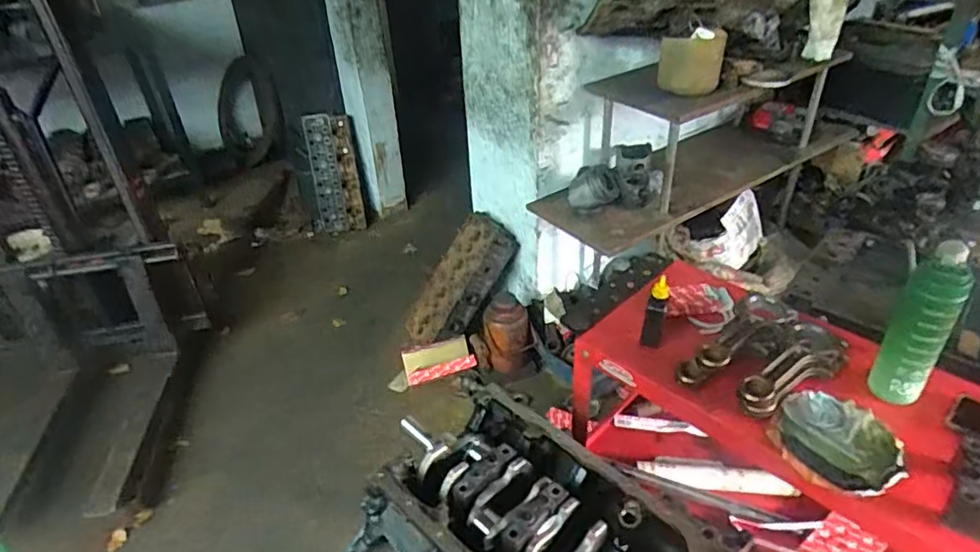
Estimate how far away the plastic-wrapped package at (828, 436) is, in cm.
83.9
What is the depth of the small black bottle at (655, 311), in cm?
99.8
